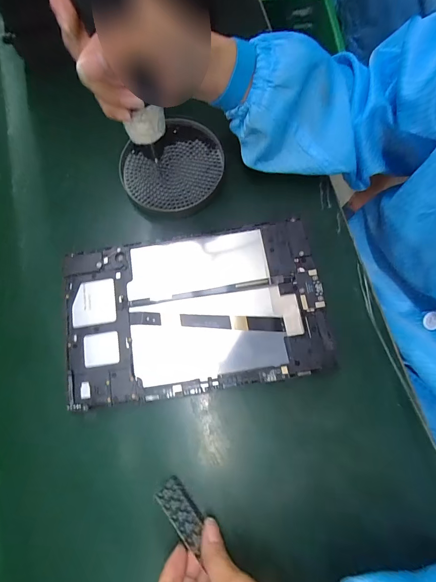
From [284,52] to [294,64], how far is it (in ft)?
0.04

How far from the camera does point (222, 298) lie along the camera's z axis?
0.30 meters

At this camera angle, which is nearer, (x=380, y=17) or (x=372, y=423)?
(x=372, y=423)

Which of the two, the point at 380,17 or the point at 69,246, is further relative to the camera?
the point at 380,17

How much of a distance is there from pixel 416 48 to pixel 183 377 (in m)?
0.34

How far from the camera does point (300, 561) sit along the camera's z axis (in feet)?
0.88

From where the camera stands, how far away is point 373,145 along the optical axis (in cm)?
31.7

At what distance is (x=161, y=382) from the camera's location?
0.910 feet

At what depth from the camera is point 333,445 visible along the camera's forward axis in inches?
11.35

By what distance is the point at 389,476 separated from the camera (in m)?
0.28

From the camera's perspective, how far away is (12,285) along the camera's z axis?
365 mm

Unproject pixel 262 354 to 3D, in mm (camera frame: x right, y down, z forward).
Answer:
(39, 57, 283)

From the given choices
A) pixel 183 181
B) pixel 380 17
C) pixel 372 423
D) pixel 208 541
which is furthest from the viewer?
pixel 380 17

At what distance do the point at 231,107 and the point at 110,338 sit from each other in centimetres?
23.7

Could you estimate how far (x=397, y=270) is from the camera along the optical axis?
35.9 centimetres

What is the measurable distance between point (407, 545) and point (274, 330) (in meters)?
0.20

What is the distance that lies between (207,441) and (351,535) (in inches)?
5.51

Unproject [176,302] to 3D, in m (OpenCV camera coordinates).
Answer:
(-0.040, 0.011, 0.295)

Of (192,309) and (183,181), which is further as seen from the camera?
(183,181)

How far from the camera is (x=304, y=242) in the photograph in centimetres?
30.7

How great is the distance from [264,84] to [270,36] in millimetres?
44

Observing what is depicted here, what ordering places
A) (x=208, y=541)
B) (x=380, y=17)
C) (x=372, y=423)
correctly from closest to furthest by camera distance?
1. (x=208, y=541)
2. (x=372, y=423)
3. (x=380, y=17)

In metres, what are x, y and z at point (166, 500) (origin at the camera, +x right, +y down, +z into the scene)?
(-0.043, 0.174, 0.261)
